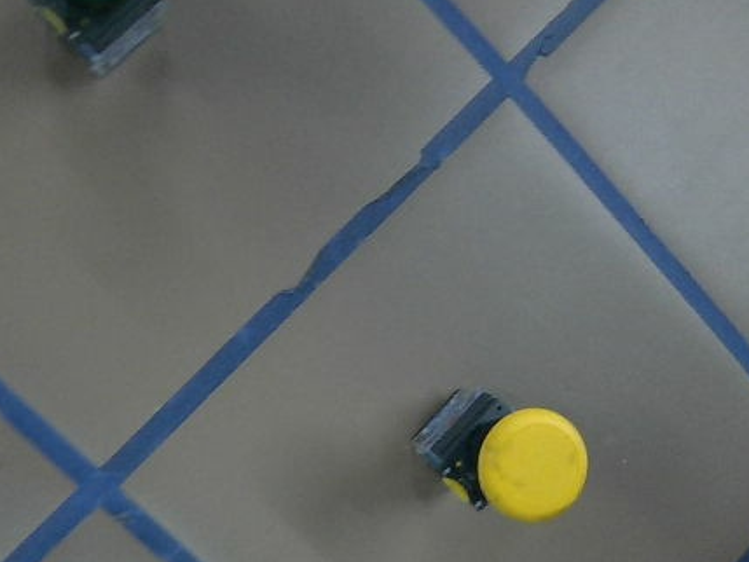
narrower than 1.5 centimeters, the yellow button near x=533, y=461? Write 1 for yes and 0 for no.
0
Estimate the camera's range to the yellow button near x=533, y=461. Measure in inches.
10.6 inches, roughly.
